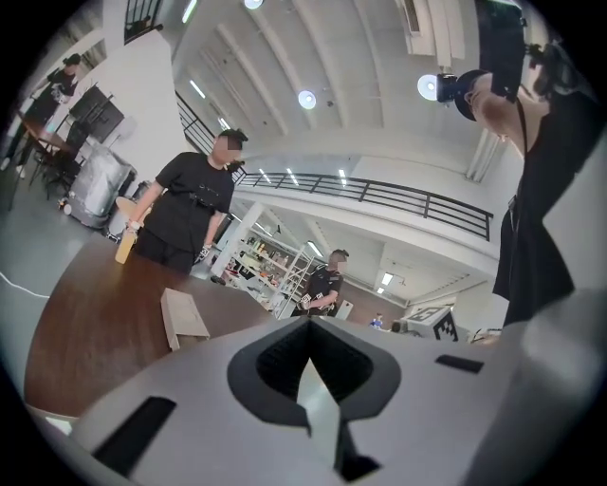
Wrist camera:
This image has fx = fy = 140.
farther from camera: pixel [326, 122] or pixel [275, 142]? Pixel [275, 142]
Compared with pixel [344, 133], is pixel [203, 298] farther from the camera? No
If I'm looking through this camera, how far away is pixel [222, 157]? ~0.79m
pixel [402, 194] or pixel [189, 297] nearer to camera Pixel [189, 297]
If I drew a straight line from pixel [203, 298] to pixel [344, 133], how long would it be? ~5.40m
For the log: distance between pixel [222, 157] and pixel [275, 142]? ~6.09m
